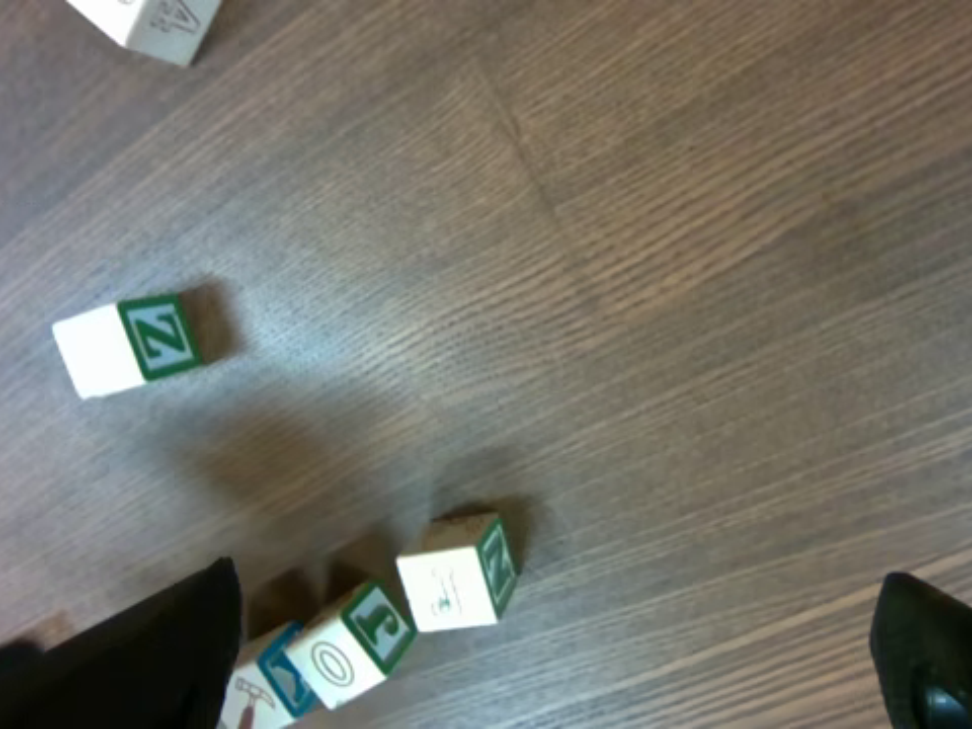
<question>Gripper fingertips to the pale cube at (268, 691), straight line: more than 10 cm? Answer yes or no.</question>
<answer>Yes</answer>
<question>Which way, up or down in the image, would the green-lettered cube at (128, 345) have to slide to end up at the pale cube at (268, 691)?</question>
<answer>Down</answer>
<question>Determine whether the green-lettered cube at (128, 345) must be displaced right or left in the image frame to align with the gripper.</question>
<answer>Right</answer>
